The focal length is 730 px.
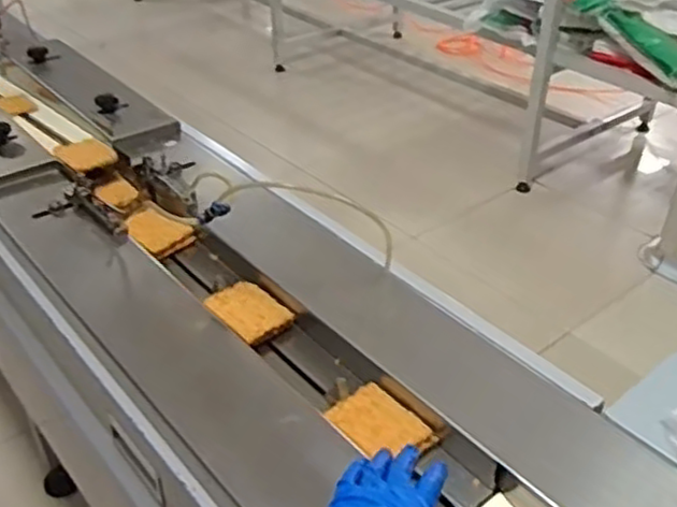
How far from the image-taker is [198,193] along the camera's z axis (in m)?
0.965

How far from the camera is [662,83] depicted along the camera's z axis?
2.133 metres

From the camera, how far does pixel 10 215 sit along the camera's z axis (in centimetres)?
101.9

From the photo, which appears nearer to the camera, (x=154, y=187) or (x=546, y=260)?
(x=154, y=187)

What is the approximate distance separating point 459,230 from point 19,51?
53.81 inches

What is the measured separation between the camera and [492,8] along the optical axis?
253.1 cm

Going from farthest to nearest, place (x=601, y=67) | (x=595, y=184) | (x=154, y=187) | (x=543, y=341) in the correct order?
1. (x=595, y=184)
2. (x=601, y=67)
3. (x=543, y=341)
4. (x=154, y=187)

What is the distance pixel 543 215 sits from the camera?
2.668m

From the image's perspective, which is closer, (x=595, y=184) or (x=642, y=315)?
(x=642, y=315)

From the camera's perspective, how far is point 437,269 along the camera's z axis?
6.864 ft

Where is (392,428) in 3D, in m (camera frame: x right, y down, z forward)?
(0.053, 0.170, 0.712)

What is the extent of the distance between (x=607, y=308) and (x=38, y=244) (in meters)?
1.705

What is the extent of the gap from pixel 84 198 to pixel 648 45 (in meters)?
1.773

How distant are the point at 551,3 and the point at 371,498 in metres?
2.075

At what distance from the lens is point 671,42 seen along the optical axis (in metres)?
2.109

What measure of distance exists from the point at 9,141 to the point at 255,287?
50.0 centimetres

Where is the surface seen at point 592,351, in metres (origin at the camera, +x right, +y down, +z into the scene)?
(0.680, 0.263, 1.956)

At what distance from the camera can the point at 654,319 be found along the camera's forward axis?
2.120m

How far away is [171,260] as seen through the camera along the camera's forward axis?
0.972 metres

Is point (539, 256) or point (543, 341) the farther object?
point (539, 256)

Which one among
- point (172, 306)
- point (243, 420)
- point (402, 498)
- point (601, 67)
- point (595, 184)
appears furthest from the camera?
point (595, 184)

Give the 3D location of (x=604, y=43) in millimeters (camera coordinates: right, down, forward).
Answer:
(822, -649, 2276)

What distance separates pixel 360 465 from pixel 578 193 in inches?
92.03
